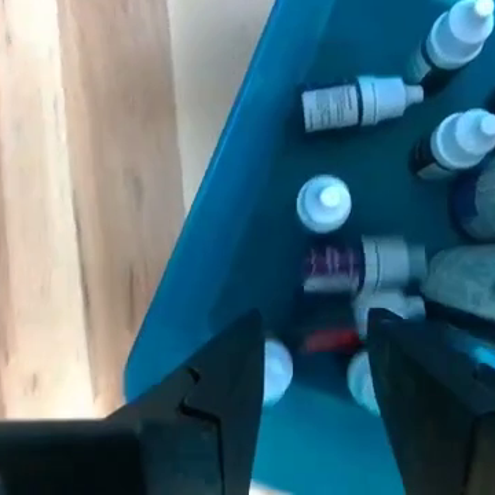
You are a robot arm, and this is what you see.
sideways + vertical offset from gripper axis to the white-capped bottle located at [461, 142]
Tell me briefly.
Move 4.7 cm to the right and 3.8 cm up.
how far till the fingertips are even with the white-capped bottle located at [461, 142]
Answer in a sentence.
Along the tool axis, the white-capped bottle located at [461, 142] sits beyond the tool tip by 4.8 cm.
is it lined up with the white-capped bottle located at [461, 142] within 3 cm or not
Nope
